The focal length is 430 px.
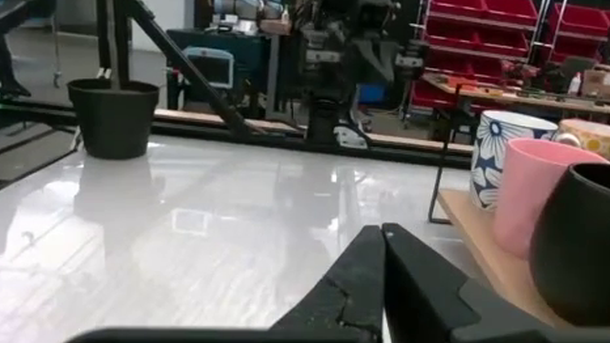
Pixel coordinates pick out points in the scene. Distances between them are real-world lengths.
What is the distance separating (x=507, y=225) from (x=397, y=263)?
1.122 ft

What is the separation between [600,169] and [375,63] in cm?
29.7

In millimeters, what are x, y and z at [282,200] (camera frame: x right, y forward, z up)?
(-28, 551, -38)

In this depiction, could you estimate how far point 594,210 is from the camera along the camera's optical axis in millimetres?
251

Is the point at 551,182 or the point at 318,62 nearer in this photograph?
the point at 551,182

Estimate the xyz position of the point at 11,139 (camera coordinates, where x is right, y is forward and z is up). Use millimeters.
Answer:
(-440, 666, 48)

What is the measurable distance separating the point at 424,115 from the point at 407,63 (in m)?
3.249

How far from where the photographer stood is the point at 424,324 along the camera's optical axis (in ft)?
0.221

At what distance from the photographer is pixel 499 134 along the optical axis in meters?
0.429

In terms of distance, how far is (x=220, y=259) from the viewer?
41.4cm

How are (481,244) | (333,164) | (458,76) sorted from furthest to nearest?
(458,76)
(333,164)
(481,244)

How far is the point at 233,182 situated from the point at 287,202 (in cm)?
8.9

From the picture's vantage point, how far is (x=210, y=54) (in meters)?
2.783

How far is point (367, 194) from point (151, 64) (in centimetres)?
337.4

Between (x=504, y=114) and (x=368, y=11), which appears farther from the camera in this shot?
(x=368, y=11)

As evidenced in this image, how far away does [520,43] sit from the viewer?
3.597m

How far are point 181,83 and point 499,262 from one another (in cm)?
283.7

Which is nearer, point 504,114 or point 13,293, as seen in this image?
point 13,293

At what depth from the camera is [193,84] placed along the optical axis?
0.734 m

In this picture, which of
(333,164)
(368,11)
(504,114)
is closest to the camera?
(504,114)

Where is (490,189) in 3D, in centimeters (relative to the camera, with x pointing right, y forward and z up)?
(20.4, 45.1, -1.9)

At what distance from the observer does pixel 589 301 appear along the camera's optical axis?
260 millimetres

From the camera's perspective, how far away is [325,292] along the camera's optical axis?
6.8 cm
